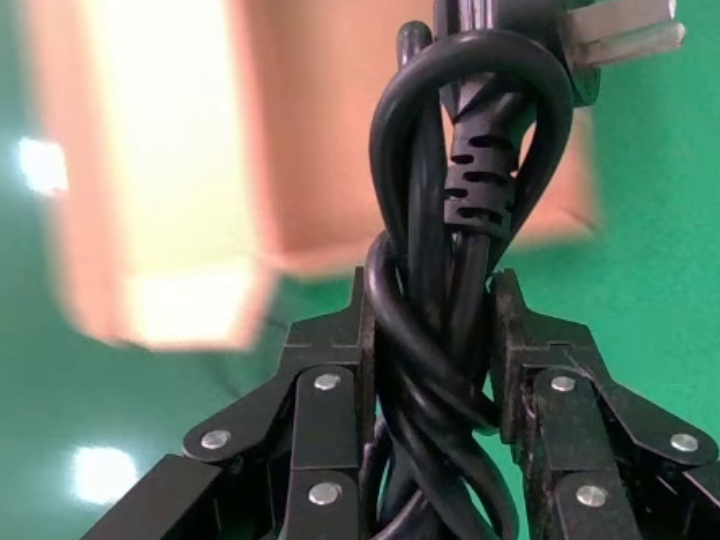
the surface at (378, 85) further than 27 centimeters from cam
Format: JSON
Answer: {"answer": true}
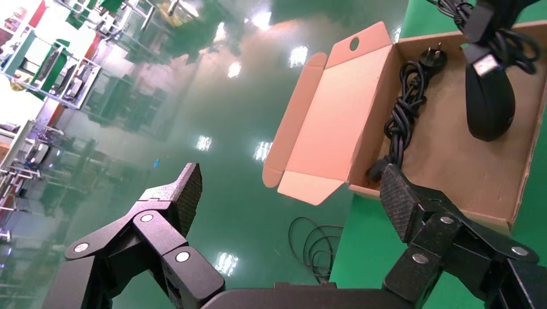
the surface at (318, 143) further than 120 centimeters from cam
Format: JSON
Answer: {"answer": false}
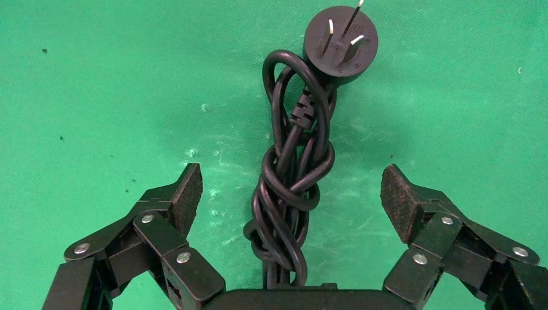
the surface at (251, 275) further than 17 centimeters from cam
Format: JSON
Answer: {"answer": true}
